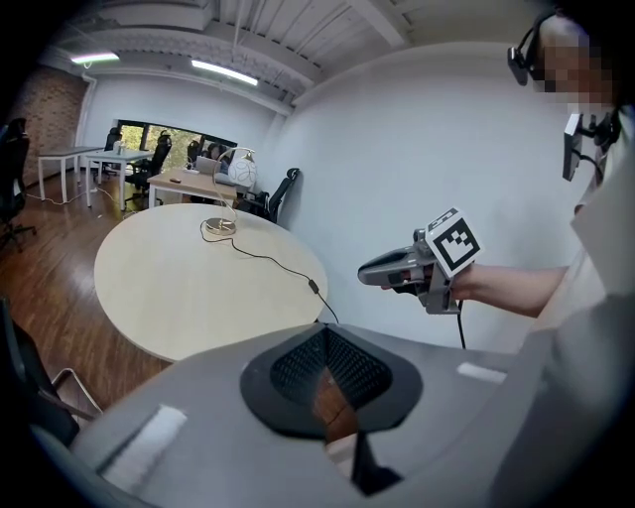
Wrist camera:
Compared with the spot at pixel (236, 230), is the spot at pixel (191, 343) farther from the camera? Reply YES or NO.
NO
Please report the distance between the lens and the spot at pixel (425, 200). Round it. Spell it out.
sixty-eight centimetres
how much behind the spot at pixel (379, 309) is the spot at pixel (225, 187)
Round it. Spell it out.
forty-seven centimetres
In three-dimensional space, how far apart are the spot at pixel (379, 309) and the spot at pixel (236, 230)? Round it. Spell it out.
ninety-two centimetres
what depth is the spot at pixel (200, 162) at
Round it. Spell it out.
one hundred thirty-six centimetres
Depth reading at the spot at pixel (254, 247)? Round it. Spell it out.
sixty-six centimetres
